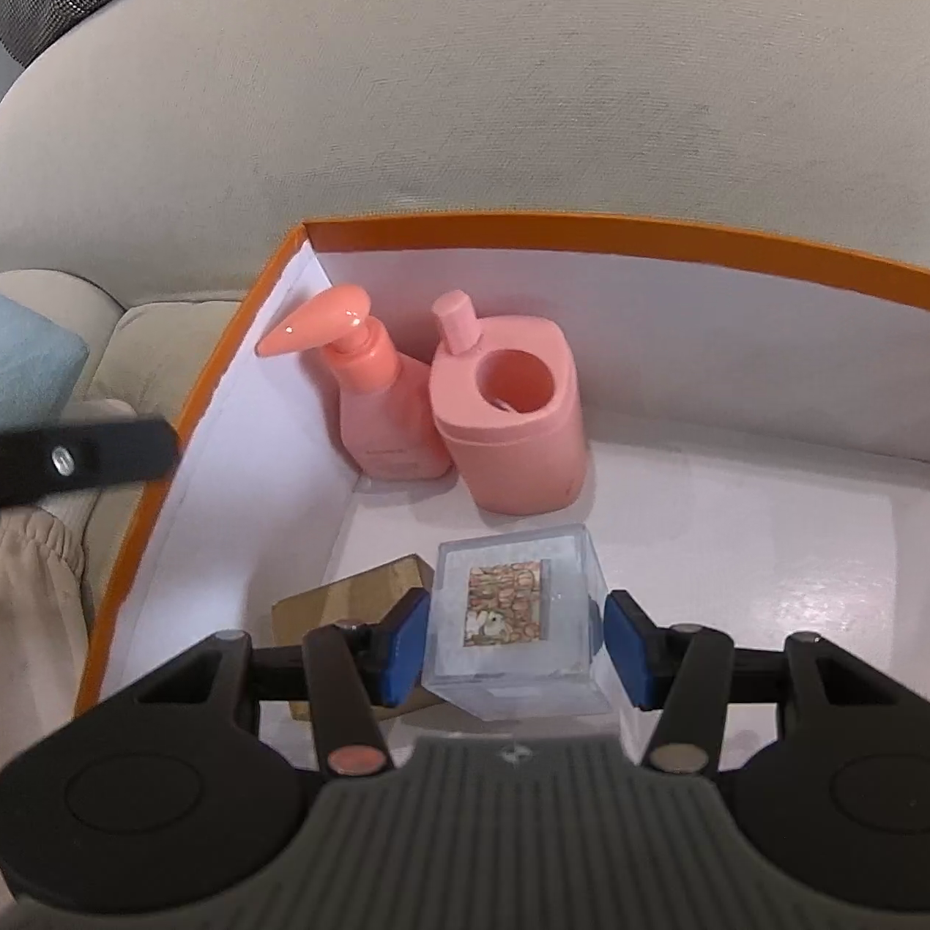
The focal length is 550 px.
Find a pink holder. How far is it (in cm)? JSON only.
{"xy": [515, 425], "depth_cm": 19.0}
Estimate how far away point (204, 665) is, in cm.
7.3
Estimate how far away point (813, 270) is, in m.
0.158
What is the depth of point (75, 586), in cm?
23.7
